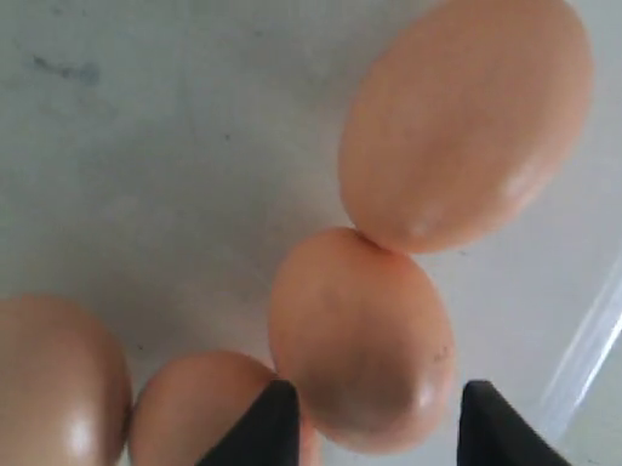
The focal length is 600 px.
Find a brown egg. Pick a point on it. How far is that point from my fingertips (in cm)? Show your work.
Where the fingertips would meet: at (383, 425), depth ≈ 12.0 cm
Brown egg: at (469, 112), depth ≈ 10.7 cm
Forward = object depth - fingertip depth = 10.7 - 12.0 = -1.3 cm
Right of the fingertips ≈ 1.5 cm
Down from the fingertips ≈ -5.9 cm
Distance = √(forward² + right² + down²) = √((-1.3)² + 1.5² + (-5.9)²) = 6.2 cm
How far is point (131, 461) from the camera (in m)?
0.140
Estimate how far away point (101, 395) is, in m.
0.132
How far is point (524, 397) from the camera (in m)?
0.189
